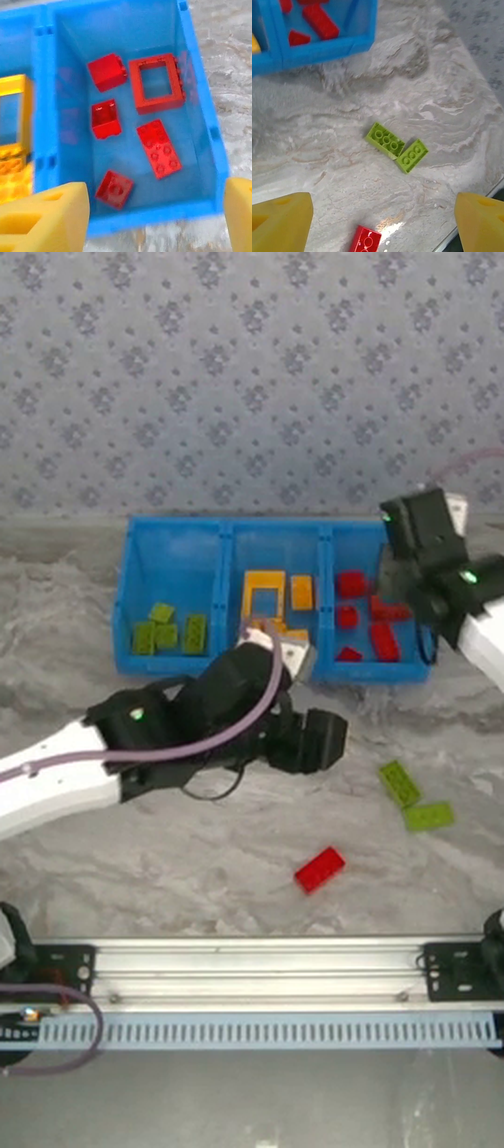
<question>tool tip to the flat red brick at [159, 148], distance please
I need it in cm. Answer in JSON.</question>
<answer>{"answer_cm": 23.3}</answer>
